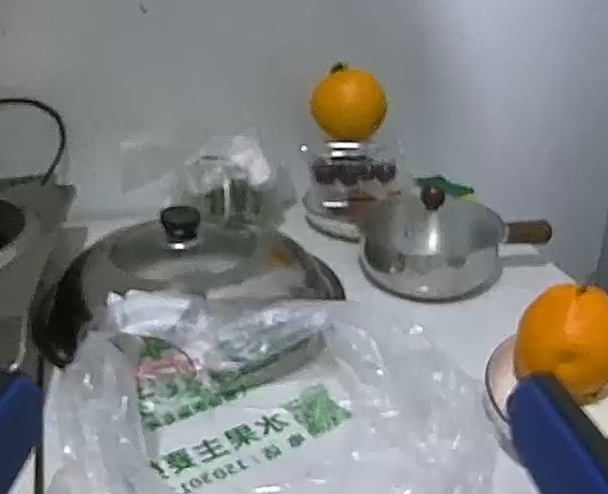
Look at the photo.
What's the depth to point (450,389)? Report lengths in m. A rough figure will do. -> 0.41 metres.
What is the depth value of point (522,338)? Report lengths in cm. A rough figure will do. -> 45 centimetres.
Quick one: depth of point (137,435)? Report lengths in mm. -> 352 millimetres.
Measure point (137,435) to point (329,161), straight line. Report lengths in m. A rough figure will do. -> 0.47 metres.
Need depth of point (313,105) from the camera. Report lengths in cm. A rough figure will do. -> 71 centimetres.
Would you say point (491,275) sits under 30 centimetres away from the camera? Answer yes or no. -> No.
